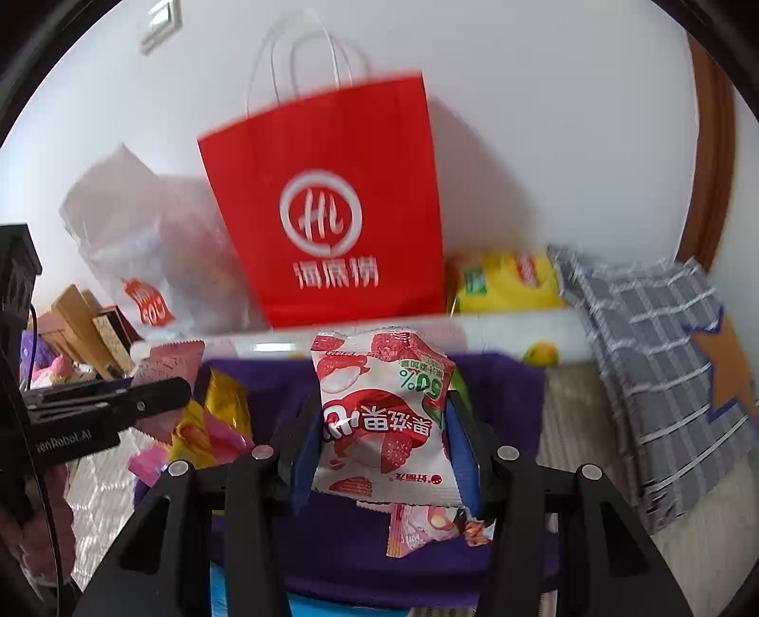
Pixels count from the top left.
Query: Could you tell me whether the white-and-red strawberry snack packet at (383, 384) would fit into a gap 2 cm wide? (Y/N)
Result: N.
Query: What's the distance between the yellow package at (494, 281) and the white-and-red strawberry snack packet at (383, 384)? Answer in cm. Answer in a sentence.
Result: The yellow package at (494, 281) and the white-and-red strawberry snack packet at (383, 384) are 26.0 cm apart.
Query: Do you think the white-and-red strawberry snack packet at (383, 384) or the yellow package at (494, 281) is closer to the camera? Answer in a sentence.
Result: Comparing how far the white-and-red strawberry snack packet at (383, 384) and the yellow package at (494, 281) are from the camera, the nearer is the white-and-red strawberry snack packet.
